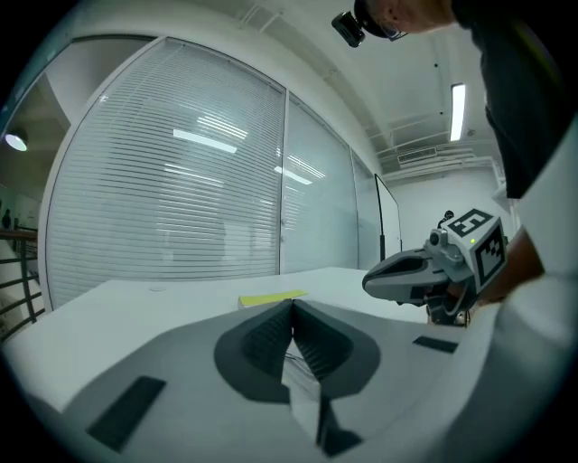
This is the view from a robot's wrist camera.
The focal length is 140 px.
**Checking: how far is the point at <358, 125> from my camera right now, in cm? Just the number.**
204.8

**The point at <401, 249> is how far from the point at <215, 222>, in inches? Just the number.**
93.2

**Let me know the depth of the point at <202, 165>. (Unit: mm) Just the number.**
500

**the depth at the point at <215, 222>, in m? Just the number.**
0.533

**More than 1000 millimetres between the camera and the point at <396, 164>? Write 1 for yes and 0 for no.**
1

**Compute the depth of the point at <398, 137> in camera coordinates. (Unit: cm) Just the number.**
212.3

